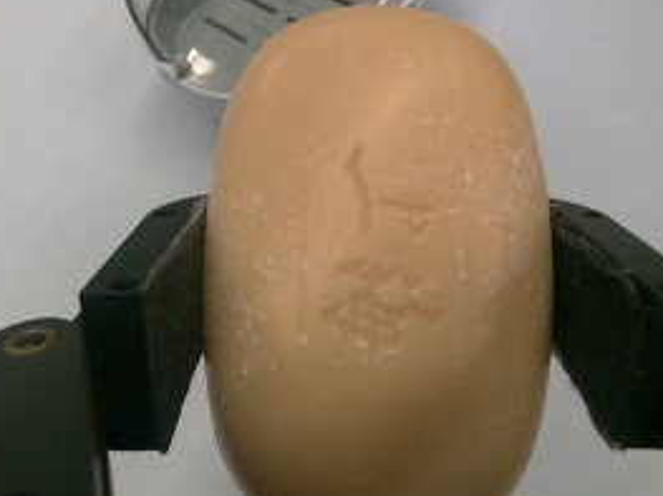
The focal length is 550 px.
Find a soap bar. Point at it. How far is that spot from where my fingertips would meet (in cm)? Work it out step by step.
Where the fingertips would meet: pixel (362, 225), depth ≈ 10.8 cm
Soap bar: pixel (379, 268), depth ≈ 7.9 cm
Ahead = object depth − fingertip depth = 7.9 − 10.8 = -2.9 cm
Right of the fingertips ≈ 0.1 cm
Down from the fingertips ≈ 0.7 cm
Total distance = √(ahead² + right² + down²) = √((-2.9)² + 0.1² + 0.7²) = 3.0 cm
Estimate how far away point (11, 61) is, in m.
0.245
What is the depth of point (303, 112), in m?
0.088
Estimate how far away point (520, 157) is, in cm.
9.1
